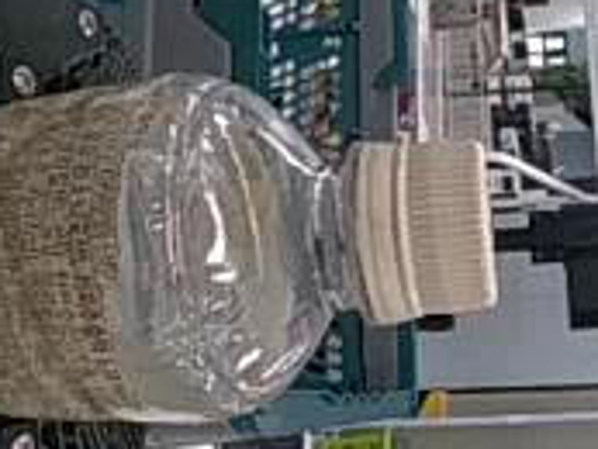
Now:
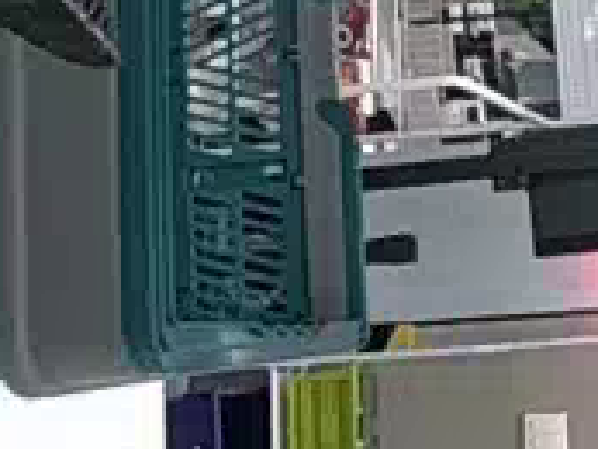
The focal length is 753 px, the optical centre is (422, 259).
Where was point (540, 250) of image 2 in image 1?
[577, 322]
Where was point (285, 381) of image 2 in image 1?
[317, 444]
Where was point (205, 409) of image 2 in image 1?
out of view
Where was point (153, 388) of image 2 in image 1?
[203, 448]
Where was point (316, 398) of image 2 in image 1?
out of view
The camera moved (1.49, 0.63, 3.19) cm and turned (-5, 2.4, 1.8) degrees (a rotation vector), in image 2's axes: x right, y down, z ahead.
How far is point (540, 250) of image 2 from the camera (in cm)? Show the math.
In image 1: (577, 322)
Lens distortion: small
Corrected for the turn = (577, 322) rotated by (5, -2.4, -1.8) degrees = (545, 252)
Parallax in x = 545 - 540 = 5 px, too small to triangulate
Depth by eye: about 164.0 cm
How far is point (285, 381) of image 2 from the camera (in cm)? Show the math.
In image 1: (317, 444)
Lens distortion: small
Corrected for the turn = (317, 444) rotated by (5, -2.4, -1.8) degrees = (292, 380)
Parallax in x = 292 - 285 = 7 px, too small to triangulate
Depth by eye: about 202.3 cm
